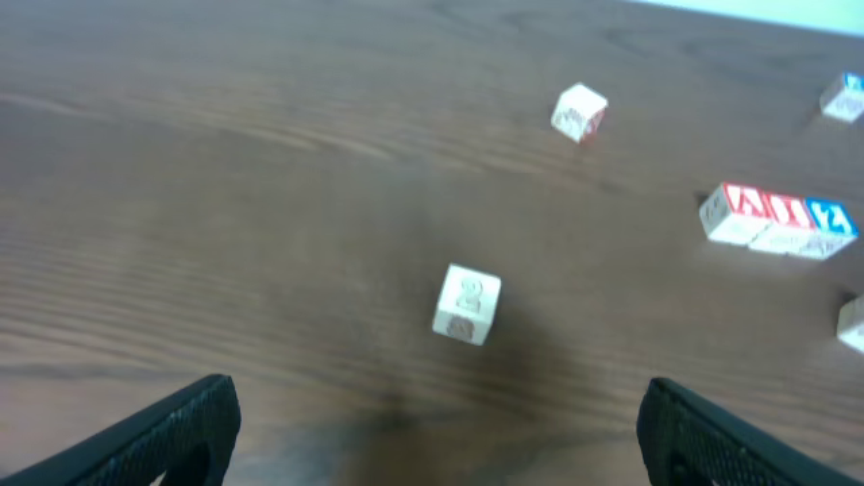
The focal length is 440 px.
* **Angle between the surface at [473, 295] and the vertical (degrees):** 88 degrees
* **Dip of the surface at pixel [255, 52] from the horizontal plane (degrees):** 0 degrees
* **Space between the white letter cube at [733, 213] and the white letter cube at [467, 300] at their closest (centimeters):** 17.9 cm
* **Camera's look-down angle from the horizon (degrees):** 54 degrees
